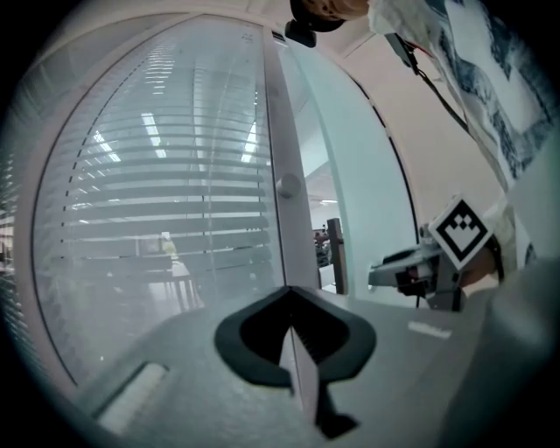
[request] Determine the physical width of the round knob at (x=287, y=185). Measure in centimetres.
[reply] About 2.9 centimetres
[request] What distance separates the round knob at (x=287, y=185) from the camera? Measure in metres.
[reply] About 0.152 metres
